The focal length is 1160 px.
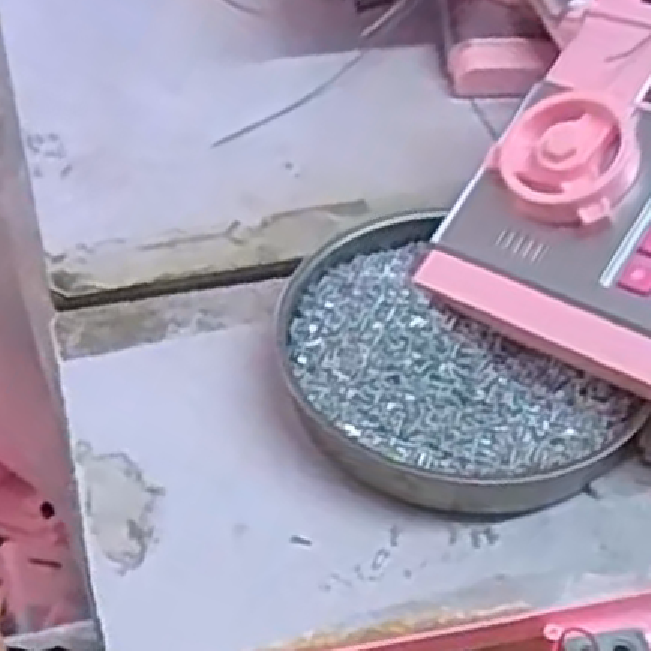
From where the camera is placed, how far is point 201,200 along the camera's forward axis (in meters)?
0.497

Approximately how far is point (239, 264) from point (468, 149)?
0.125 metres

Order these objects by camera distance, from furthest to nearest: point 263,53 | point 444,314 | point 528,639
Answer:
point 263,53 → point 444,314 → point 528,639

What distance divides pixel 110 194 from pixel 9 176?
1.800 ft

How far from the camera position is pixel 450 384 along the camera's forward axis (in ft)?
1.343

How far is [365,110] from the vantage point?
0.544 metres

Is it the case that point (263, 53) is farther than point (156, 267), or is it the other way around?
point (263, 53)

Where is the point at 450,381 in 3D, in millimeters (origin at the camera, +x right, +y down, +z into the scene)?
(45, 20, 410)

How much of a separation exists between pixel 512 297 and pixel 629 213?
1.94 inches

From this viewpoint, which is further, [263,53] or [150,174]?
[263,53]

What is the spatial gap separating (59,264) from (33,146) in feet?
0.289

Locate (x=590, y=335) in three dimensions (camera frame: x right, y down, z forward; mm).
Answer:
(90, 3, 388)

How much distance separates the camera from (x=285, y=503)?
389 millimetres

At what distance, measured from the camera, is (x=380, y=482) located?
385mm

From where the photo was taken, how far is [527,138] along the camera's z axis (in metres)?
0.421

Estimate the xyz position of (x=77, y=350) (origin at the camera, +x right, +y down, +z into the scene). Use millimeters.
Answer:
(-92, 10, 437)

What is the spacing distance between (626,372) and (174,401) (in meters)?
0.161

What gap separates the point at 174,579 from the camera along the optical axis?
1.212 feet

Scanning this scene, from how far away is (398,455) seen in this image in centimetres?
38.6

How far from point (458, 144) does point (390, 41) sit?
0.100 metres

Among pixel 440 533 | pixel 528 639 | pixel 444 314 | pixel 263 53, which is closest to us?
pixel 528 639

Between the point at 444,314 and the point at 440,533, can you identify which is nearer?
the point at 440,533

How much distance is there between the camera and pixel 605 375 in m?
0.389
